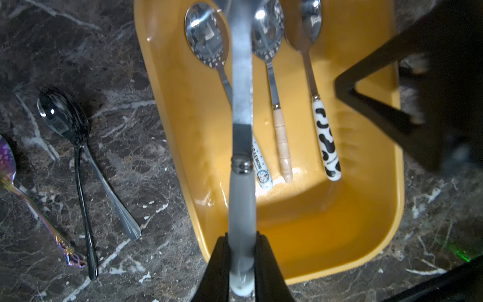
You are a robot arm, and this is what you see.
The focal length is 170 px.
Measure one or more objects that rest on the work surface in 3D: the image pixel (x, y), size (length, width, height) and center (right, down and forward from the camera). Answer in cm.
black metal spoon: [63, 115], [20.4, 3.3, 2.3], [-17.5, 4.5, 17.7] cm

